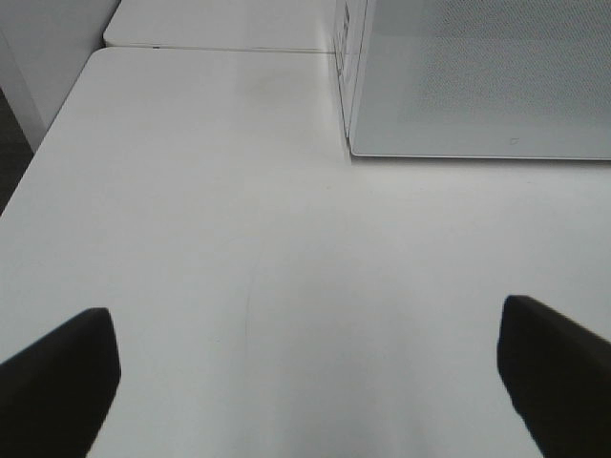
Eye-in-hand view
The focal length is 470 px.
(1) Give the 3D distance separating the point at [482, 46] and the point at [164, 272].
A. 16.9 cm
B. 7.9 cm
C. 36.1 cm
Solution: C. 36.1 cm
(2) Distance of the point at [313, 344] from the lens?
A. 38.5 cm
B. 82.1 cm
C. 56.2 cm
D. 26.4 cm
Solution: A. 38.5 cm
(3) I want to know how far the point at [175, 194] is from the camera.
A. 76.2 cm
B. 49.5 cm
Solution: B. 49.5 cm
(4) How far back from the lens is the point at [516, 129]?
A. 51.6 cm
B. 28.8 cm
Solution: A. 51.6 cm
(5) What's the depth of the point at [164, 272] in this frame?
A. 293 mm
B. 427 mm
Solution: B. 427 mm
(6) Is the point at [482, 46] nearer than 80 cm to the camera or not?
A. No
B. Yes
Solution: B. Yes
